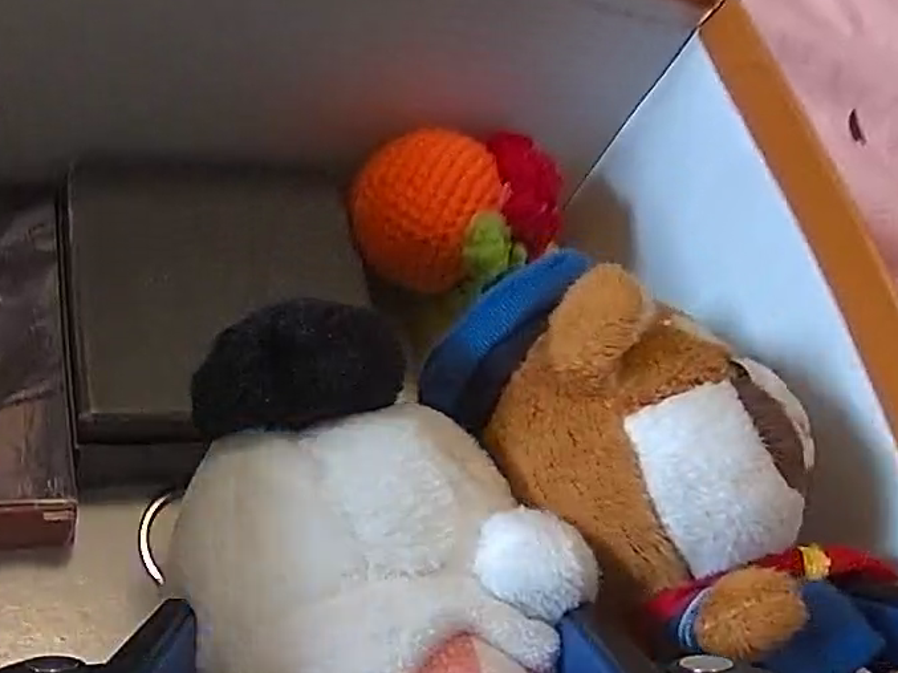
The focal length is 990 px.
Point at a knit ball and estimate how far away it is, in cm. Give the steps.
Position in the image: (423, 185)
Edges: (382, 276), (460, 133)
Apparent span = sqrt((460 - 382)^2 + (276 - 133)^2) = 163 px
Actual span ≈ 4.1 cm
Distance from the camera = focal length * actual span / apparent span = 990 * 4.1 / 163 = 24.9 cm
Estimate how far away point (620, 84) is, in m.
0.244
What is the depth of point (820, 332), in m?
0.200
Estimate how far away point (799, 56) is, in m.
0.352
